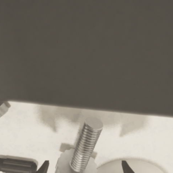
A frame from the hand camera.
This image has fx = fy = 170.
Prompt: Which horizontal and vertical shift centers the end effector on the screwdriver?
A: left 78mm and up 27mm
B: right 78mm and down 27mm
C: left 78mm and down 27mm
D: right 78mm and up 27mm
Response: C

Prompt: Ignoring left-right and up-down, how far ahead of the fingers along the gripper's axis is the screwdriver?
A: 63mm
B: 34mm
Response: B

